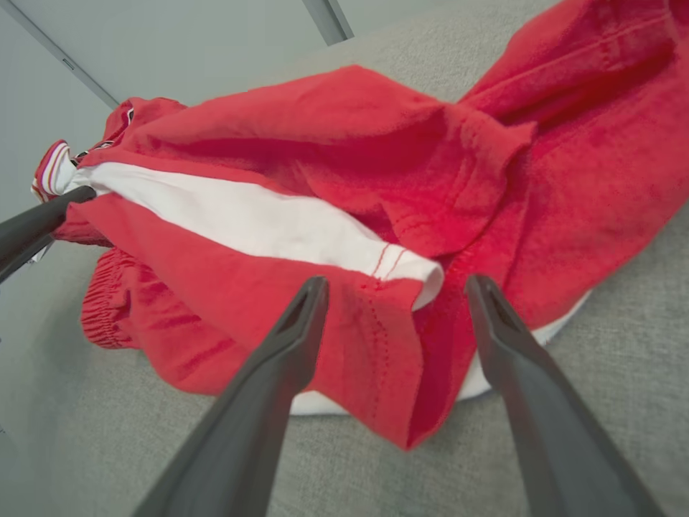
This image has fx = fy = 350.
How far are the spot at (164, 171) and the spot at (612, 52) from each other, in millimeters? 211 millimeters
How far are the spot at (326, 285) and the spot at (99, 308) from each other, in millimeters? 136 millimeters
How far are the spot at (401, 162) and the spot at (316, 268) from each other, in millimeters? 46 millimeters
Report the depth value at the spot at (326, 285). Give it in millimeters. 103 millimeters
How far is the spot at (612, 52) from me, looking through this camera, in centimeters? 8.9 centimeters
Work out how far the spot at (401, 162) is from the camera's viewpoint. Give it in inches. 4.7 inches
